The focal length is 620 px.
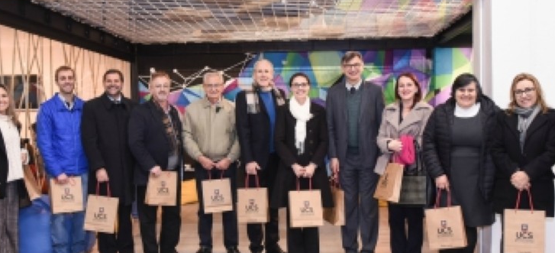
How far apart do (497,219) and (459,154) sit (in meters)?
0.70

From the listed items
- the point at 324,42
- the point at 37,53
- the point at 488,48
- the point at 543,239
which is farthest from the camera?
the point at 324,42

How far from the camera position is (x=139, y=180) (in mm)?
4949

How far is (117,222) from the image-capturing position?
18.0 ft

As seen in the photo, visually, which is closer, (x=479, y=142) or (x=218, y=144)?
(x=479, y=142)

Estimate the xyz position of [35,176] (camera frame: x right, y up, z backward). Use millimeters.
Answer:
(-2367, -493, -6020)

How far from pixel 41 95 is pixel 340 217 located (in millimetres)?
4031

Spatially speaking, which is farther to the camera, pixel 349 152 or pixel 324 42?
pixel 324 42

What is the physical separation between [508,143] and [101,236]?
3.16 meters

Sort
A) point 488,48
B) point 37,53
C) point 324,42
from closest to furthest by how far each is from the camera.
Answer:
1. point 488,48
2. point 37,53
3. point 324,42

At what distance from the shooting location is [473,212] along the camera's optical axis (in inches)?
157

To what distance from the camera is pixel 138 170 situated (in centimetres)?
495

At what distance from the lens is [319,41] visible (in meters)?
9.40

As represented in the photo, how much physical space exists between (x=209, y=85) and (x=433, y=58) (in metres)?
5.19

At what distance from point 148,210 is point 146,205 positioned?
0.04 m

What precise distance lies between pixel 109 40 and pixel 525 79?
5.99m

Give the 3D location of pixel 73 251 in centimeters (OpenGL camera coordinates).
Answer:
(-170, -104, -513)

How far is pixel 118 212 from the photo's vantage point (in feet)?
16.5

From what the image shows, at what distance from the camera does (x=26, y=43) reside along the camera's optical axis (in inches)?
263

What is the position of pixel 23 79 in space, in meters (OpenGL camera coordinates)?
(-2.74, 0.51, -6.65)

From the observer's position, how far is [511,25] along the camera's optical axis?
4.31m

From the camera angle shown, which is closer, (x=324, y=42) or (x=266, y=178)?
(x=266, y=178)

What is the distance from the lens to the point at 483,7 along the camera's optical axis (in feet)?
14.8
